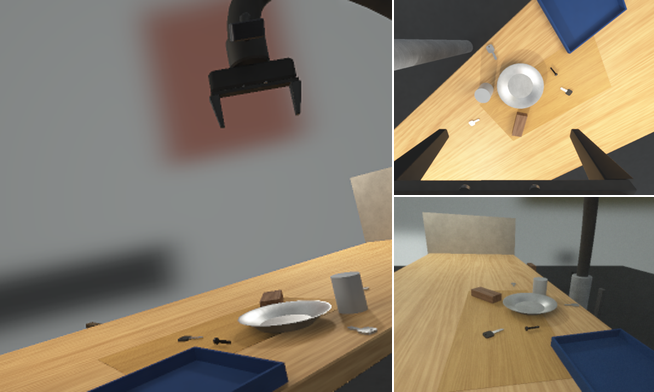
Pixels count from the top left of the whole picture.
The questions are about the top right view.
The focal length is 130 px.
To face the tray at (x=580, y=18) head-on, the hand should translate 167 mm right and 122 mm up.
For the tool tip to get to the key at (x=491, y=50), move it 73 mm left, 46 mm up and 312 mm forward.
The gap from the gripper tips to the cylinder at (x=484, y=92) is around 280 mm.
The gripper's remaining advance to be level with the tray at (x=580, y=18) is 318 mm.
The gap from the gripper tips to the plate at (x=520, y=86) is around 317 mm.
